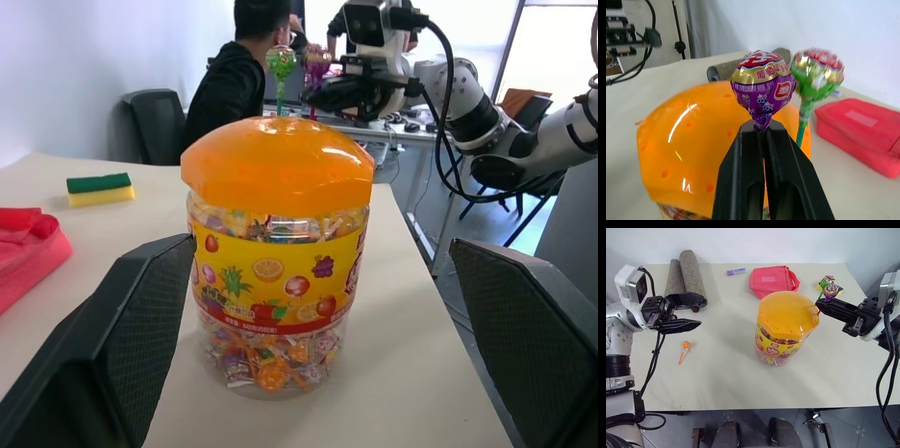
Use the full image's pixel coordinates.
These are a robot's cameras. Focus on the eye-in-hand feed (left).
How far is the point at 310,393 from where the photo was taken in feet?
1.04

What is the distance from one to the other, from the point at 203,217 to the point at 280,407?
0.554ft

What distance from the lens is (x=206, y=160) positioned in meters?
0.25

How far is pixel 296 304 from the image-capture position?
0.846 ft

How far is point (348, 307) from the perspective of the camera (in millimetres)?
289

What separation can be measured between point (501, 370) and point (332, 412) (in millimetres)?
258

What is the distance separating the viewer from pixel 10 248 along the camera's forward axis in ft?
1.41

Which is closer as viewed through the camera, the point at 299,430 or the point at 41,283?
the point at 299,430

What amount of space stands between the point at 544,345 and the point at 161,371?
2.83 inches

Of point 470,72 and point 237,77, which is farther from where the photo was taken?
point 237,77

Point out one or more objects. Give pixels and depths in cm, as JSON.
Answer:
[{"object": "person", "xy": [232, 79], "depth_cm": 106.6}, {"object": "jar", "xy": [278, 281], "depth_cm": 25.0}]

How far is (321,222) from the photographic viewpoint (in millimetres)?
233

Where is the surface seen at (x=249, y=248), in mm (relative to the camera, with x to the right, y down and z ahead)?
(-32, 16, 243)

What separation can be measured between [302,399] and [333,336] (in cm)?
7.1

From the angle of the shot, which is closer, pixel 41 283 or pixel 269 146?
pixel 269 146

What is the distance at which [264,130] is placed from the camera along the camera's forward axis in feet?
0.81

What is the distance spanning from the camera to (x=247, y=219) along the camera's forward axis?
23.7cm

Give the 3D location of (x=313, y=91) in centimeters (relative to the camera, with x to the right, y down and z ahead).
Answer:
(1.3, -12.1, 34.4)
